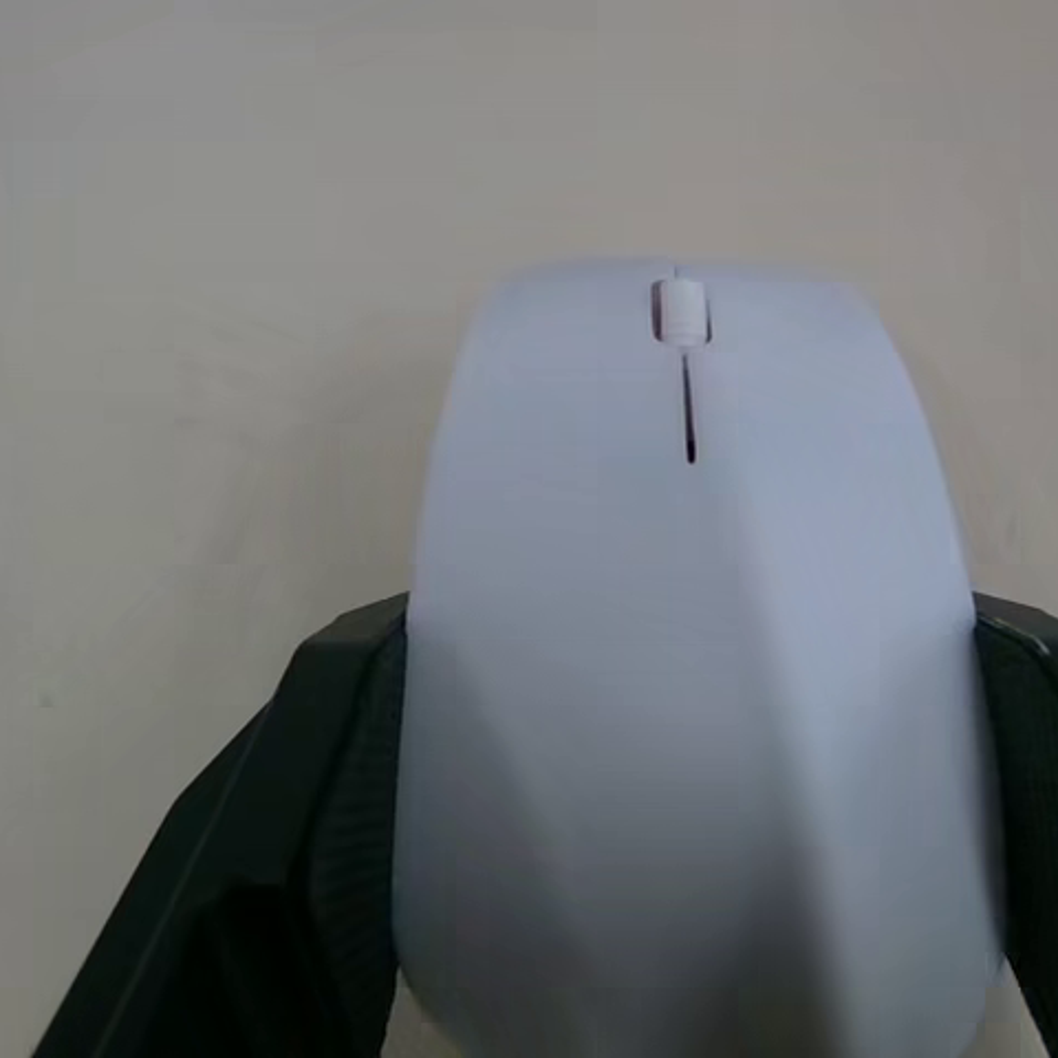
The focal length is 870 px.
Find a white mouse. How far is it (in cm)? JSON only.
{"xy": [697, 781], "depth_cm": 7.0}
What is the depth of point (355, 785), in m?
0.066
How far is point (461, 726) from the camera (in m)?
0.075
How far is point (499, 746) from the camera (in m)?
0.074
